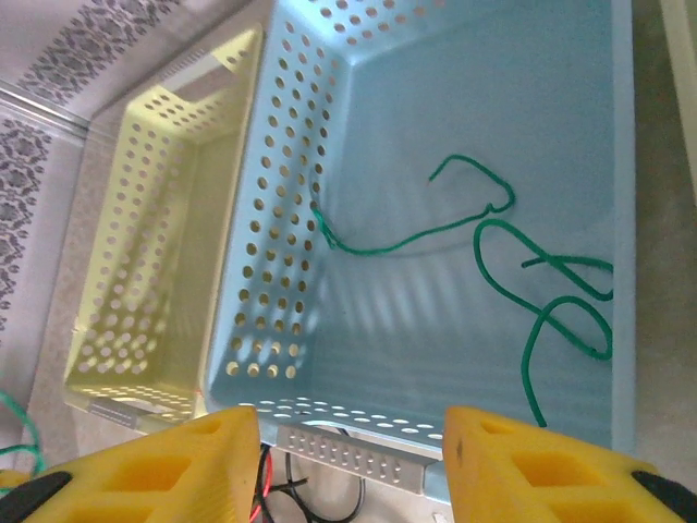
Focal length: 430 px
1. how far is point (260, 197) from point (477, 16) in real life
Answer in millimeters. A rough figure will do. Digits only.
190
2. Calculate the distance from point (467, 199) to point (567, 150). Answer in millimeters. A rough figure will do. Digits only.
60
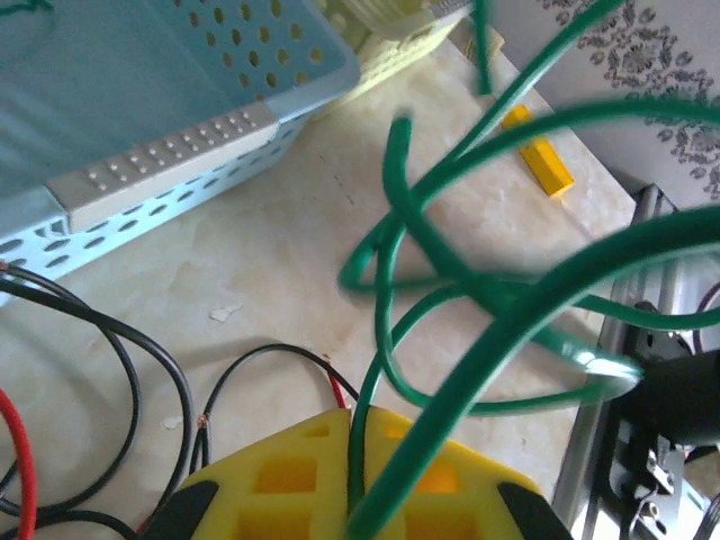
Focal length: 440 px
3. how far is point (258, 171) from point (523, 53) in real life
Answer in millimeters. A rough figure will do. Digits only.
440
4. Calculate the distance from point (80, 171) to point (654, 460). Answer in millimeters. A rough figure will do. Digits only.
368
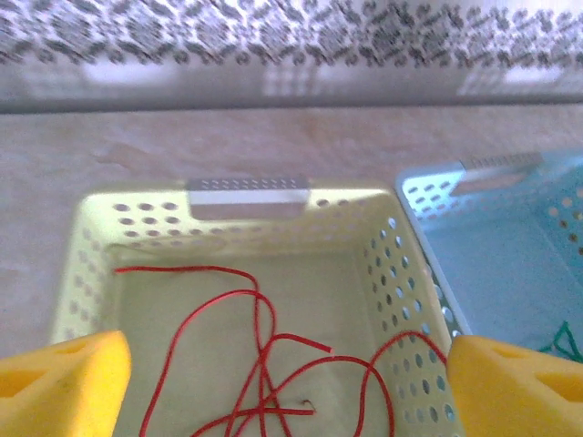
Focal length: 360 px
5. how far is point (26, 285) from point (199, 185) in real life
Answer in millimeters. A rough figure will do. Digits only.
155
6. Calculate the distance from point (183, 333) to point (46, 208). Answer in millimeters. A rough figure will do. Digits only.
156
